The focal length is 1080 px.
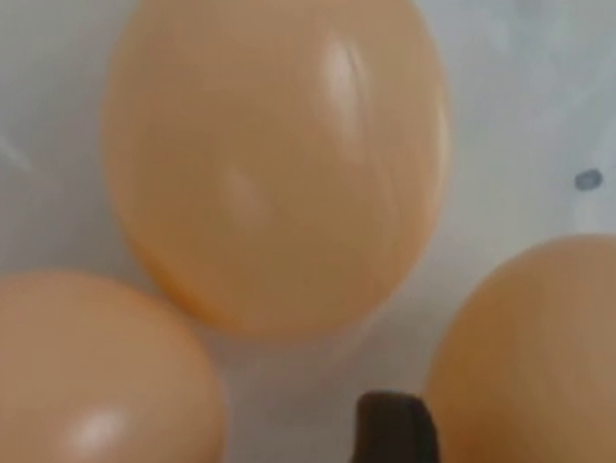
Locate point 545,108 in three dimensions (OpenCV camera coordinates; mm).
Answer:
(39, -20, 178)

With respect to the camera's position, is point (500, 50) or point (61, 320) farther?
point (500, 50)

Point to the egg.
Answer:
(275, 129)

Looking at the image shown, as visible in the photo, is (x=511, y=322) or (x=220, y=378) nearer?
(x=511, y=322)

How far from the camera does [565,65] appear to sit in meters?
0.179

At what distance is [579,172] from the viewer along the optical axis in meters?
0.176

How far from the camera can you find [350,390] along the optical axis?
0.171 m

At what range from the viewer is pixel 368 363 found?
0.171 metres

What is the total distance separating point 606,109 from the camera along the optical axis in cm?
17.7

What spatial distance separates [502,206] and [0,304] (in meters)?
0.082

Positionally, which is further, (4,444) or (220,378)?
(220,378)

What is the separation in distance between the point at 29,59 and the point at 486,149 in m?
0.076

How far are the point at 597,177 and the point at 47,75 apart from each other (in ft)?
0.299

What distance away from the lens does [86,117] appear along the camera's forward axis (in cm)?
17.8

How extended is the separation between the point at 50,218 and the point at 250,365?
0.040m

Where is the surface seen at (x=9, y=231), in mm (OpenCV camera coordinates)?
(-48, 0, 175)

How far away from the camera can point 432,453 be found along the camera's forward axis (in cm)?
9.8

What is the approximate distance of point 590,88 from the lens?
0.178 metres
